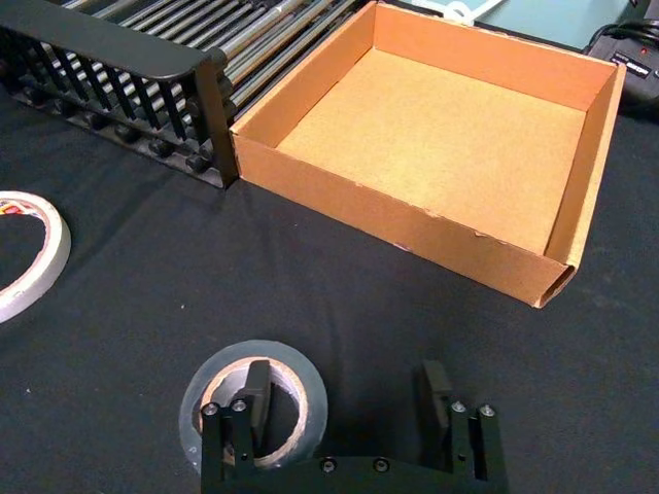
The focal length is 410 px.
The depth offset of the spot at pixel [18, 136] relative to the spot at pixel [601, 140] is 0.058m.
Seen from the camera, the spot at pixel [107, 33] lies further off than the silver tape at [302, 377] by about 0.031m.
When the spot at pixel [458, 145] and the spot at pixel [469, 382] are compared by camera distance, the farther is the spot at pixel [458, 145].
The distance between the lens and the spot at pixel [106, 133] is 0.290m.
The spot at pixel [600, 23] is at a depth of 0.351m.
The silver tape at [302, 377] and the spot at pixel [601, 140] are 0.219m apart.
